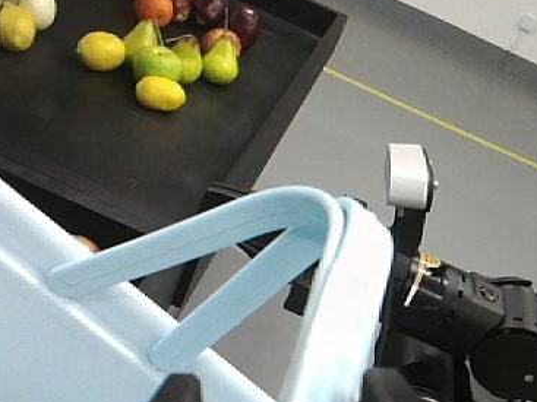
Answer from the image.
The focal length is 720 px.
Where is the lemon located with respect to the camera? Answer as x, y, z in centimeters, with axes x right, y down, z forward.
(-29.6, -31.4, 118.9)
